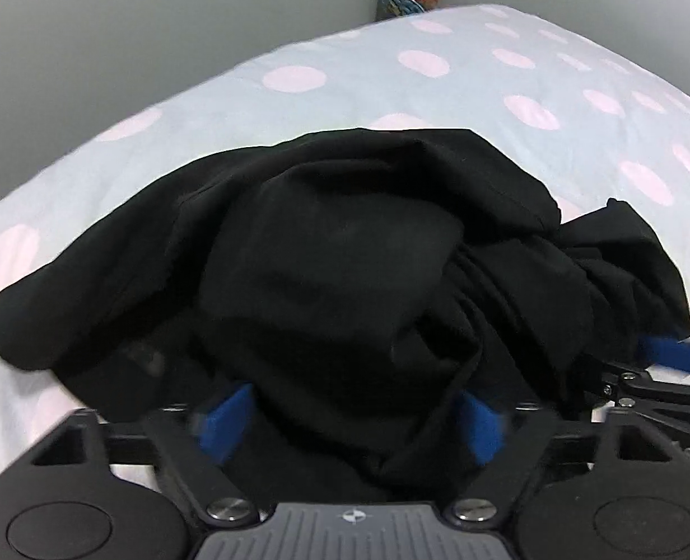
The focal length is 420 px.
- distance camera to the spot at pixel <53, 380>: 18.1 cm
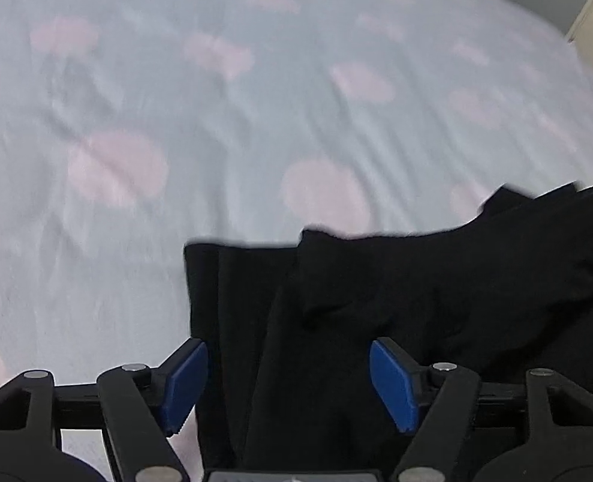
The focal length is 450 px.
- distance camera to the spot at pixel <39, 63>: 32.2 cm
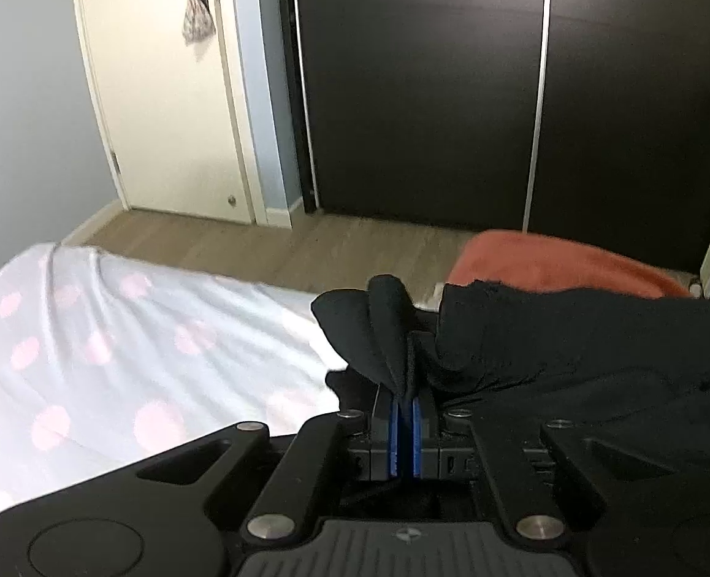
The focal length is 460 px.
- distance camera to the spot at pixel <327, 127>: 151.7 cm
